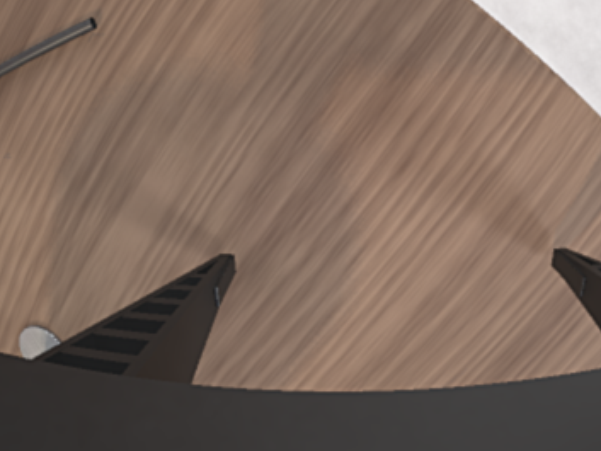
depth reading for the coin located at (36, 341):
0.15 meters
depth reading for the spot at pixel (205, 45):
0.11 meters
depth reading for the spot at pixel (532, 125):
0.11 meters
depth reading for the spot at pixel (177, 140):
0.12 meters
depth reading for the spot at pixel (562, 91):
0.11 meters
